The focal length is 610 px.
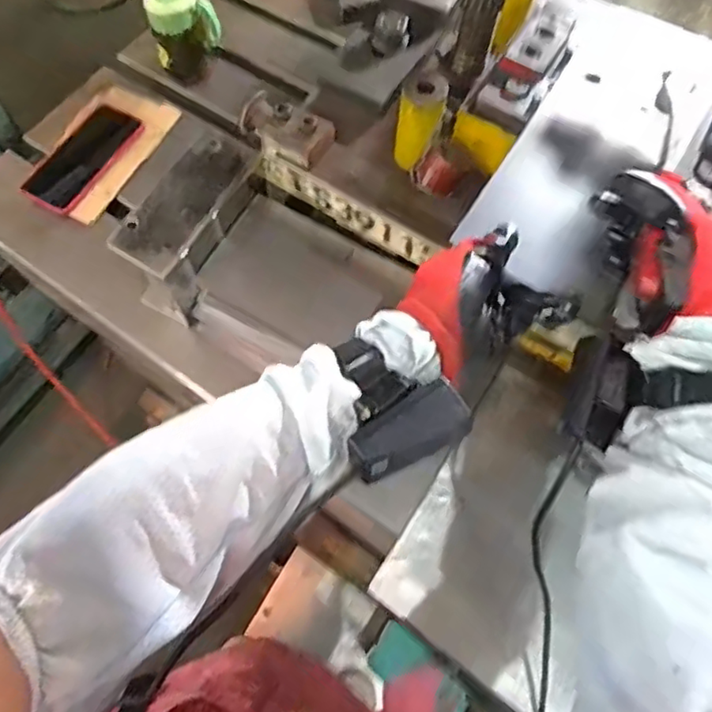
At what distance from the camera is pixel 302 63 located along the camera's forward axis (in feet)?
2.555

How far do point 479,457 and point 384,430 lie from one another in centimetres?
33.2

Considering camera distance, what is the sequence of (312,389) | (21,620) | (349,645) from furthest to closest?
(349,645) → (312,389) → (21,620)

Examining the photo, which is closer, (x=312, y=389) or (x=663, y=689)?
(x=663, y=689)

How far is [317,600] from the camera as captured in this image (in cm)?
136.5

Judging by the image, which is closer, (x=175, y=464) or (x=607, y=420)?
(x=175, y=464)

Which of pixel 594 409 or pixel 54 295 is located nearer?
pixel 594 409

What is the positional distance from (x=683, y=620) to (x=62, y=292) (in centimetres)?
78.1

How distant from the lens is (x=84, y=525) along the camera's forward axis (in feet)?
0.977

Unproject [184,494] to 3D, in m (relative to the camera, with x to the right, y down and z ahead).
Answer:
(-0.090, 0.069, 0.328)

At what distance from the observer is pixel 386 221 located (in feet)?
1.930

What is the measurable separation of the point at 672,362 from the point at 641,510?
3.28 inches

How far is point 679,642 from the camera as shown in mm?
303

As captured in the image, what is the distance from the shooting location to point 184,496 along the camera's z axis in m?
0.327

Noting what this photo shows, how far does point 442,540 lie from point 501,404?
0.471 feet

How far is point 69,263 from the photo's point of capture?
0.798m

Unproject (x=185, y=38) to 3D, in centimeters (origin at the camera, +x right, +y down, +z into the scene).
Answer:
(-22.4, -41.6, 72.3)

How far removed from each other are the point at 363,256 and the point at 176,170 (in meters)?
0.208

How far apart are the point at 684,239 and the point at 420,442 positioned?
0.195 meters

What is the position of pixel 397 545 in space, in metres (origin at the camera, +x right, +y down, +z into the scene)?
(0.036, 0.168, 0.601)

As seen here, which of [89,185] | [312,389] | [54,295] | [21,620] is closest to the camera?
[21,620]

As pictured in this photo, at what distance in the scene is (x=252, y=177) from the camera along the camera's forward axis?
62.2 centimetres

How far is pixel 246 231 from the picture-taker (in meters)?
0.610
